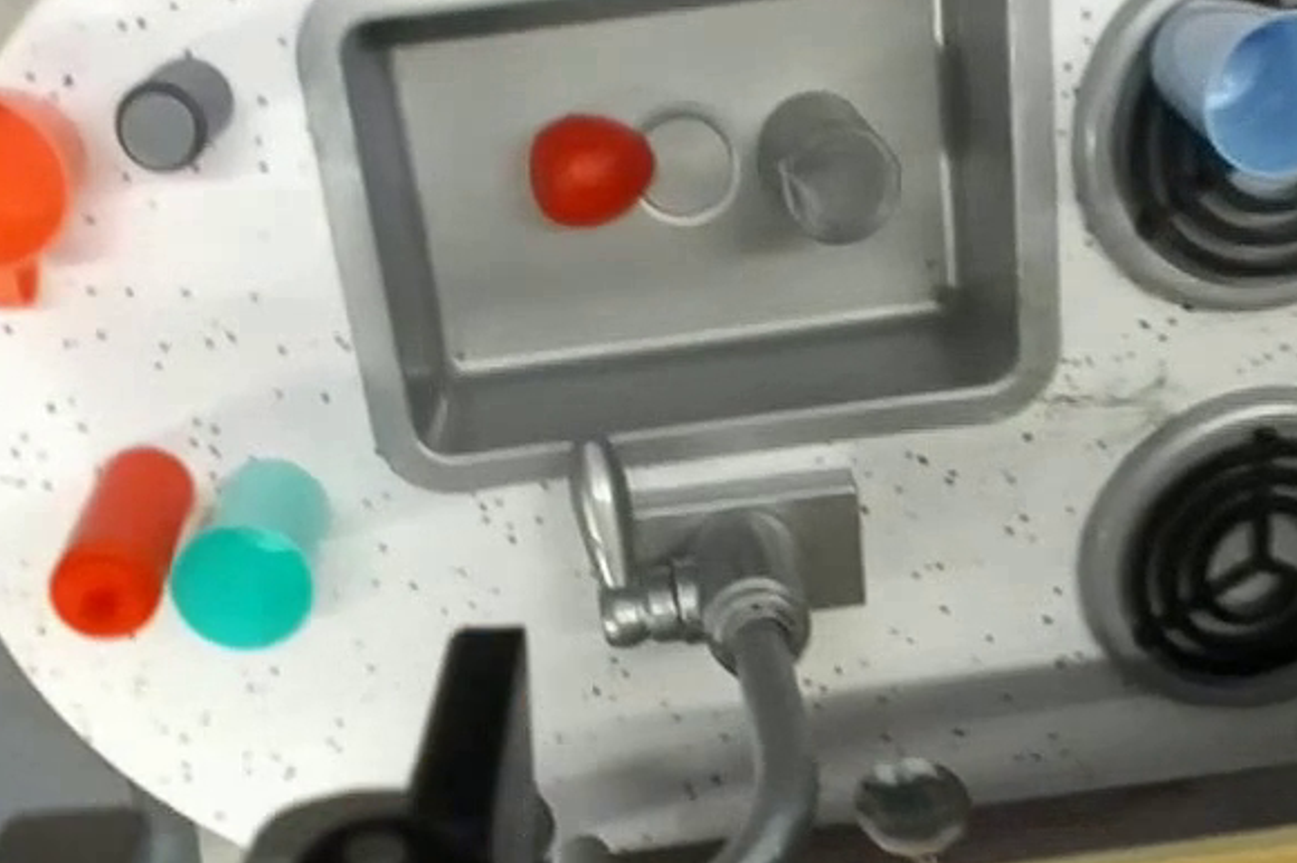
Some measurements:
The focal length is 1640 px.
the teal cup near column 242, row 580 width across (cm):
4.1
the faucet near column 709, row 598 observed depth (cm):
54.5
